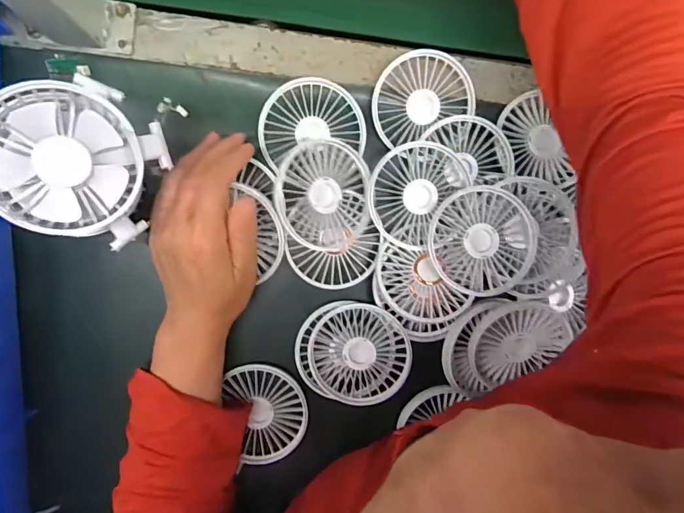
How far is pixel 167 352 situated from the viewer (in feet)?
1.114

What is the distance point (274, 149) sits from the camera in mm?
377

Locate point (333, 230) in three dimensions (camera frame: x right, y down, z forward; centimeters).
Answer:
(-0.7, -2.2, 36.7)

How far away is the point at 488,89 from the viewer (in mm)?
394

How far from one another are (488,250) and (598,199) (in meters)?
0.100

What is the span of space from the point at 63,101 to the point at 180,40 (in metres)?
0.116

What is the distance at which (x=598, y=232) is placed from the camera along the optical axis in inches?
10.90

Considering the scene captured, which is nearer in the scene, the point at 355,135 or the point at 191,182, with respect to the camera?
the point at 191,182

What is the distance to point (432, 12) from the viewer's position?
396 mm

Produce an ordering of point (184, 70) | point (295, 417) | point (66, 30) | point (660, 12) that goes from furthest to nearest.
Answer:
point (295, 417), point (184, 70), point (66, 30), point (660, 12)

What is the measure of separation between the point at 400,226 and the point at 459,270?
0.062 meters

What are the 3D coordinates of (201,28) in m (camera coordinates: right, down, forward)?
(-0.115, -0.185, 0.358)

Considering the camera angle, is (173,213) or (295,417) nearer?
(173,213)

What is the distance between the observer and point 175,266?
0.310 metres

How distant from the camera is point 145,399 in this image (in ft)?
1.127

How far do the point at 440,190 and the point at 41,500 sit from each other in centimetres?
43.7

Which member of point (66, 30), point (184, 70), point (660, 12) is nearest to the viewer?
point (660, 12)

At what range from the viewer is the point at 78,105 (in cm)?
28.9

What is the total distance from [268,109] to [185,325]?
0.188 meters

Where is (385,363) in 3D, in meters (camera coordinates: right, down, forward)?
(0.039, 0.097, 0.395)

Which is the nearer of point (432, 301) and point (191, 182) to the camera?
point (191, 182)

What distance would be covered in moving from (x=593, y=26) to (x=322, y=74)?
0.201m

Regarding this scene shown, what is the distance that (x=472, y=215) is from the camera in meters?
0.366
